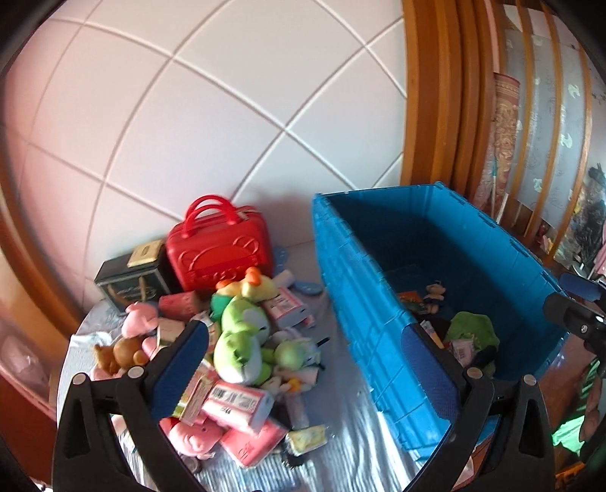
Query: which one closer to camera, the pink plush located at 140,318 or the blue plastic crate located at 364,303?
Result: the blue plastic crate
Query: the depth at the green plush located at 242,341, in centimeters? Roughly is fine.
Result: 40 cm
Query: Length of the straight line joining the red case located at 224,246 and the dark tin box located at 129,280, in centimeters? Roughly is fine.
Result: 33 cm
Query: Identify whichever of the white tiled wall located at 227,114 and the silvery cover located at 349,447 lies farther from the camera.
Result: the white tiled wall
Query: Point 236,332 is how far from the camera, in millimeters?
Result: 422 mm
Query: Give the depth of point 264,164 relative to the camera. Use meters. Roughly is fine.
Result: 0.68 m
